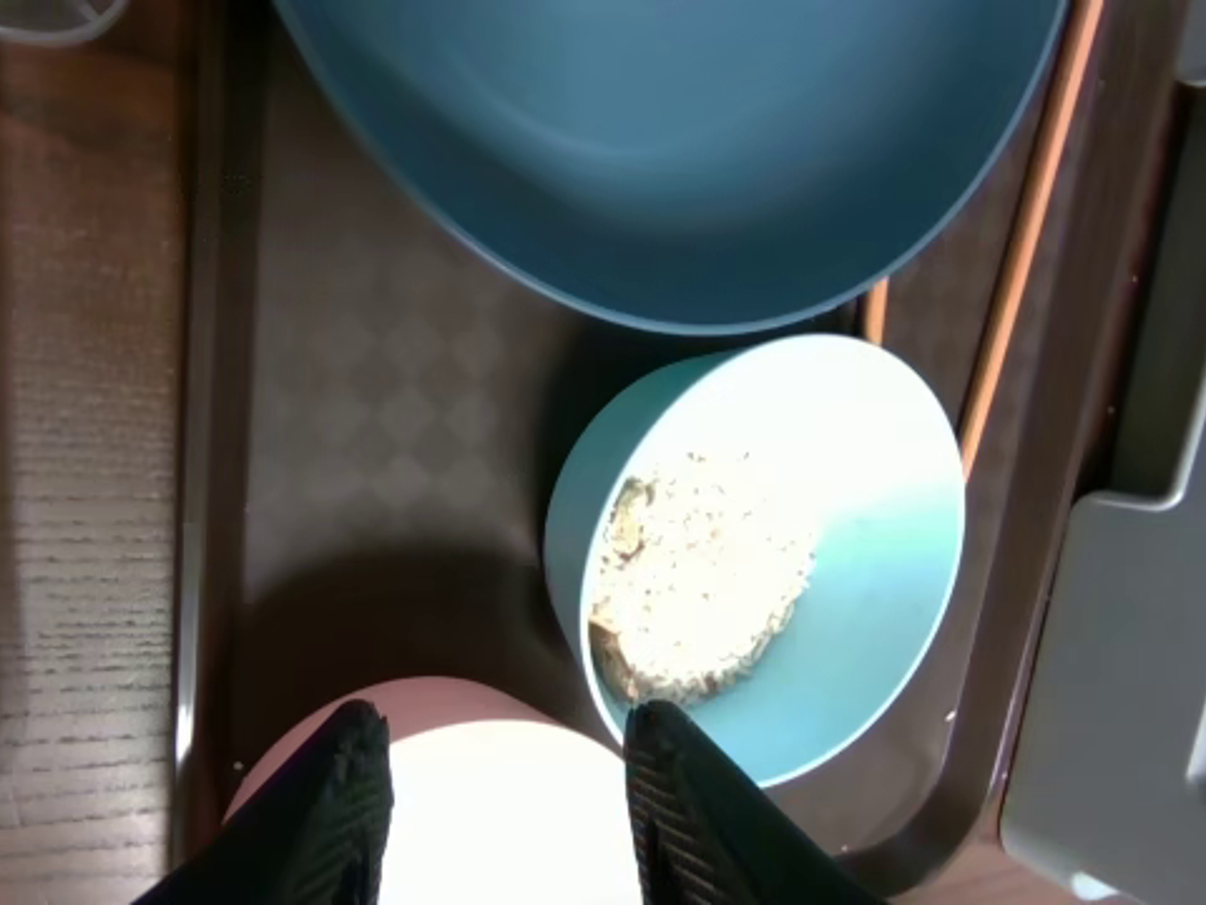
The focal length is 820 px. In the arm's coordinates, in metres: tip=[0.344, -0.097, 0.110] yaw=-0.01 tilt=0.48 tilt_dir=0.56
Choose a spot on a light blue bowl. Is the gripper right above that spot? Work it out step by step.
Light blue bowl: at (827, 405)
Spot straight below the gripper: (302, 499)
Error right in the picture ≈ 0.138 m
Error up in the picture ≈ 0.021 m
Picture right, in the arm's axes = (cos(yaw), sin(yaw)) = (cos(-0.01), sin(-0.01)) = (1.000, -0.010)
Picture up, in the arm's axes = (-sin(yaw), cos(yaw)) = (0.010, 1.000)
Move = error right × picture right + error up × picture up = 0.138 × (1.000, -0.010) + 0.021 × (0.010, 1.000) = (0.138, 0.020) m
Goal = tip + move = (0.344, -0.097) + (0.138, 0.020) = (0.482, -0.077) m
Length of the move = √(0.138² + 0.020²) = 0.139 m
Lined up (within 0.02 m)? 0.139 ≥ 0.02, so no
